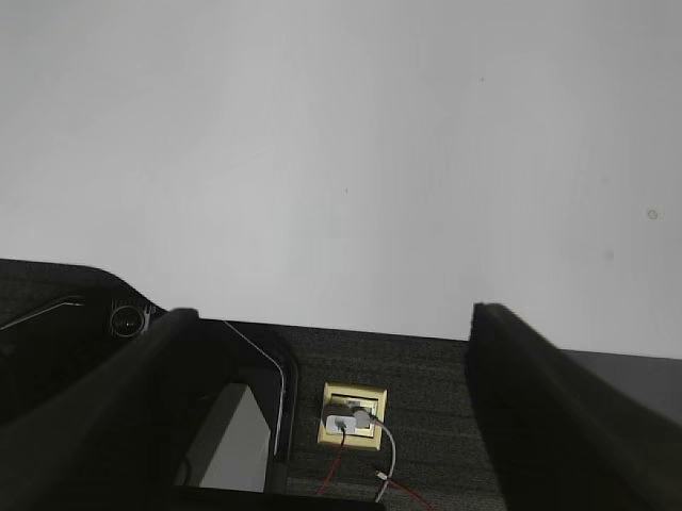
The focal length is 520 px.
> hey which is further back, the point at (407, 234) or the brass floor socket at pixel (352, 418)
The brass floor socket at pixel (352, 418).
